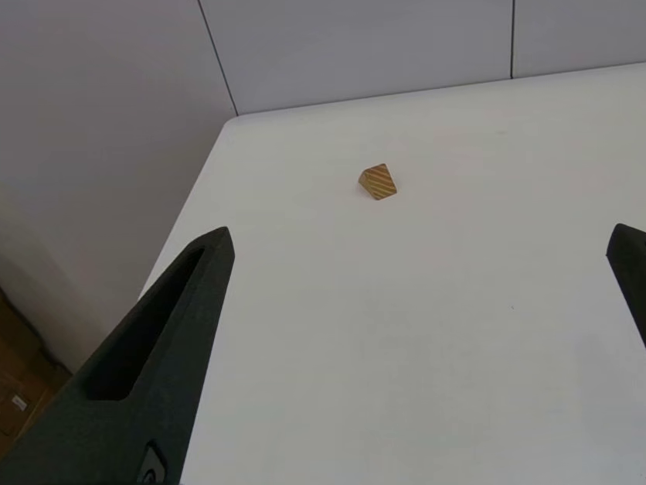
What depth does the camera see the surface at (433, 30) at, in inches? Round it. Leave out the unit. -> 26
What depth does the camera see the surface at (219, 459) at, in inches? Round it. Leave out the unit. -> 13
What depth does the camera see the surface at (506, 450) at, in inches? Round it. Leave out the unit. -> 11
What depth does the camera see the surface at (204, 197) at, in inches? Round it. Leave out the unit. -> 23
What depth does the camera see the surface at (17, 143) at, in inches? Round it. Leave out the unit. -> 32
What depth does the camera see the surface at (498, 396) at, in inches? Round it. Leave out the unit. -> 12
